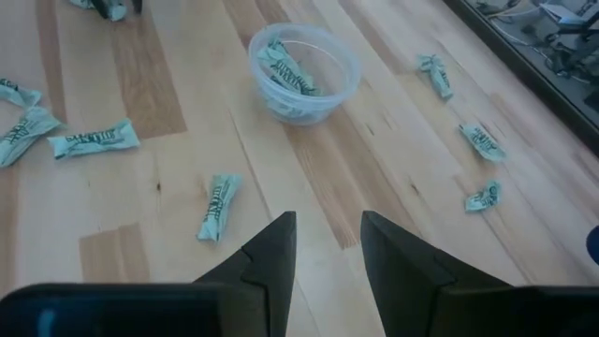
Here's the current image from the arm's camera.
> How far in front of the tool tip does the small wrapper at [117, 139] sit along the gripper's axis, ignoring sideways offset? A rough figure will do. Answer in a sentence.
The remaining forward travel before the fingers are even with the small wrapper at [117, 139] is 14 centimeters.
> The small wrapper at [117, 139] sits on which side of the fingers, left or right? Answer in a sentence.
In the photo, the small wrapper at [117, 139] is found to the left of the gripper.
